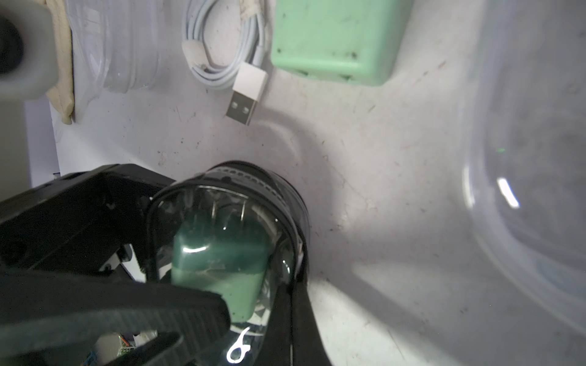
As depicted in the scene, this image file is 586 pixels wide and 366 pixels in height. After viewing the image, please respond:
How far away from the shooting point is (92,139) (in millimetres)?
276

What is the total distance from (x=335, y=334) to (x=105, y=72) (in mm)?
211

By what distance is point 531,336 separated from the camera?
68 mm

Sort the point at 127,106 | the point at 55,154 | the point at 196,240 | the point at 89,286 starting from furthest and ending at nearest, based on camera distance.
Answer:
the point at 55,154
the point at 127,106
the point at 196,240
the point at 89,286

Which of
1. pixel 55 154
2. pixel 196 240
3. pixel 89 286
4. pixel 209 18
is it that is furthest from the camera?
pixel 55 154

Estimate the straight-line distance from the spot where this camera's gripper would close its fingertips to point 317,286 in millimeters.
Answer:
22

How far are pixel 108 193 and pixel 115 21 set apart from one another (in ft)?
0.333

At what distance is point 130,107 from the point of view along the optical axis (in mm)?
200

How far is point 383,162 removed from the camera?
84 millimetres

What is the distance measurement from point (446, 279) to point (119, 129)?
0.295 meters

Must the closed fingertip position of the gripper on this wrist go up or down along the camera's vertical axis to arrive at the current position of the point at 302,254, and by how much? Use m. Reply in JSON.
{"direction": "up", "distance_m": 0.018}

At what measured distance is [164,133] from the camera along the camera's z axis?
17.3 cm

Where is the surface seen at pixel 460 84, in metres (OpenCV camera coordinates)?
(0.056, -0.029, 0.067)

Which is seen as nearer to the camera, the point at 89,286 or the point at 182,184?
the point at 89,286

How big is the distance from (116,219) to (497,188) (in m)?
0.184

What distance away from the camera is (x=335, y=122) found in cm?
9.2

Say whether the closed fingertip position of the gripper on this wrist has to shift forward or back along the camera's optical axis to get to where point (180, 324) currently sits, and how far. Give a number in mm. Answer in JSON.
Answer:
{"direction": "back", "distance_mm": 31}

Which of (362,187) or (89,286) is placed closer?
(89,286)

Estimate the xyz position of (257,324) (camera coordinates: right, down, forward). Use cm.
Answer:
(-1.6, 6.7, 10.1)

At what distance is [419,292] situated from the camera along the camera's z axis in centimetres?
8.4

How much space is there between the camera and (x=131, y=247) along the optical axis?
0.142m

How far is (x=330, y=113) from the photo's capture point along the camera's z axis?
9.2 centimetres

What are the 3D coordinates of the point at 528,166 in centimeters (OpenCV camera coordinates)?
(7.2, -0.3, 6.2)

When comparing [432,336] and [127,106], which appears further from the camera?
[127,106]

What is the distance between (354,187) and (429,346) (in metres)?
0.068

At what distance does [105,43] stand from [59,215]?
0.109m

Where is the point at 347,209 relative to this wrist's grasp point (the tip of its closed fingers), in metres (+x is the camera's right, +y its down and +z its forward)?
(0.026, -0.037, 0.000)
